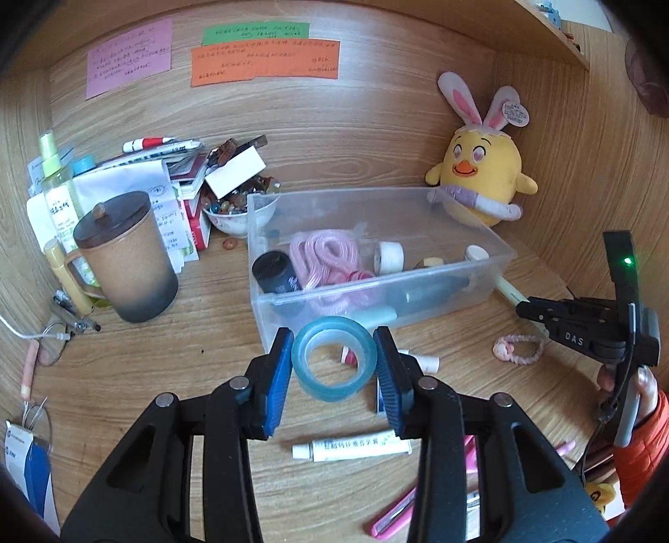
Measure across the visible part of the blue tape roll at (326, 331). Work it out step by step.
True span ≈ 3.8 cm
Edges: (315, 319), (353, 394)
Span in the image = √((353 − 315)² + (394 − 319)²) = 84 px
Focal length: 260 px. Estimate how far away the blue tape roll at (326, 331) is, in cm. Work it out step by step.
Distance = focal length × true span ÷ span in the image = 260 × 3.8 ÷ 84 = 11.8 cm
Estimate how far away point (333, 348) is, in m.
0.219
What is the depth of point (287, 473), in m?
0.134
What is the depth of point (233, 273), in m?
0.284
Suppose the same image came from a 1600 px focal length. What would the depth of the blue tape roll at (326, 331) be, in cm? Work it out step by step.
Distance = focal length × true span ÷ span in the image = 1600 × 3.8 ÷ 84 = 72.4 cm
